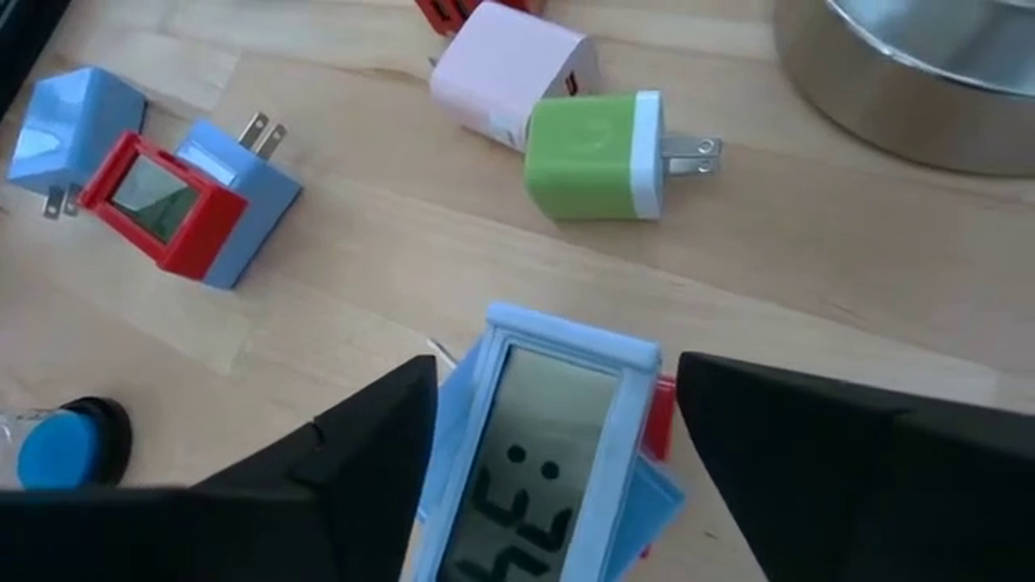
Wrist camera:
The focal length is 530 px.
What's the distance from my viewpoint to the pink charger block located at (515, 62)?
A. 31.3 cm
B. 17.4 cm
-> B
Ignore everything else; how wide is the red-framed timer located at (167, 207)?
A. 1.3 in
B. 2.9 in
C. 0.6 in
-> A
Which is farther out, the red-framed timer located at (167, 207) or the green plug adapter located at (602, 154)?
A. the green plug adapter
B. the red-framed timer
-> B
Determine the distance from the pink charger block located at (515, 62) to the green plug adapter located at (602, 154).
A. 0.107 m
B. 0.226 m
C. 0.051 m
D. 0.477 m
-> C
